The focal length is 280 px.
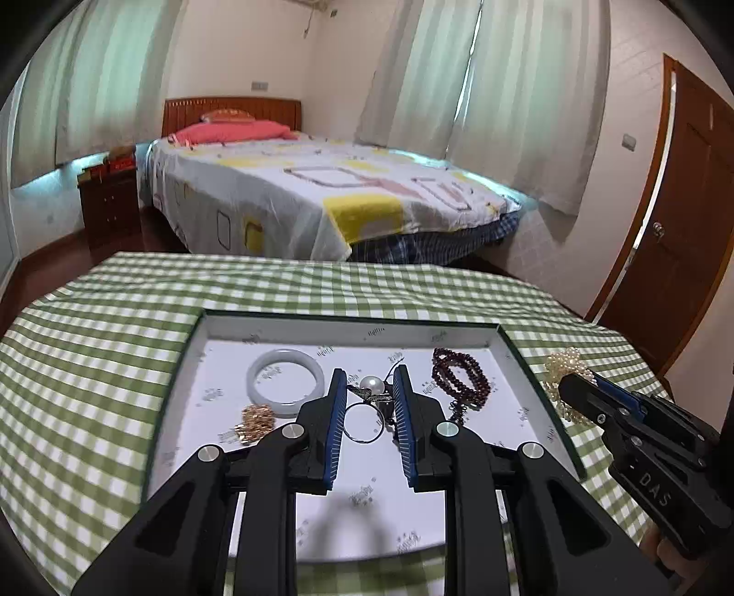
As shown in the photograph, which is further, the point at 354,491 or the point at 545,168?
the point at 545,168

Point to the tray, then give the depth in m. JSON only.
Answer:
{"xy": [184, 367], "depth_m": 0.192}

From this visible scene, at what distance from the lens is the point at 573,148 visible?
3.409ft

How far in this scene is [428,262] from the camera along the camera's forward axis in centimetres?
83.4

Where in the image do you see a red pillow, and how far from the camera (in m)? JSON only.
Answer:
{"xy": [230, 132], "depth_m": 1.454}

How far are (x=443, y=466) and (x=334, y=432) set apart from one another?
1.32 inches

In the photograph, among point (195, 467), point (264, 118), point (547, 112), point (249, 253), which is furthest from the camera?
point (264, 118)

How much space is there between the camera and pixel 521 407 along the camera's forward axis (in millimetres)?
254

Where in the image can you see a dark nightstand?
[108,206]

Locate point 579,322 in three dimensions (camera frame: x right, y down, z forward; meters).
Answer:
(0.444, 0.033, 0.480)

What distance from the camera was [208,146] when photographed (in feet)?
4.001

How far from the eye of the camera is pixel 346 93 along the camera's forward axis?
1.892 m

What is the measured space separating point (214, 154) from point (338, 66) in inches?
70.14

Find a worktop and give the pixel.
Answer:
[115, 349]

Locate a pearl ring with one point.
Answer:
(365, 415)

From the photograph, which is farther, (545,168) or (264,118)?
(264,118)

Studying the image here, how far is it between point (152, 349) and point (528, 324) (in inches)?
19.21

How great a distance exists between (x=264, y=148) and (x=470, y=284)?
3.977ft

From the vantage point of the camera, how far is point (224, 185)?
2.123ft

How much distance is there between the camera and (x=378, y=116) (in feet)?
5.618

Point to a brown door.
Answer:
(679,206)

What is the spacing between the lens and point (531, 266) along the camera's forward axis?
1.545m

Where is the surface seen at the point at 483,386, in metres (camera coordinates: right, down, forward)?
(0.114, 0.081, 0.262)
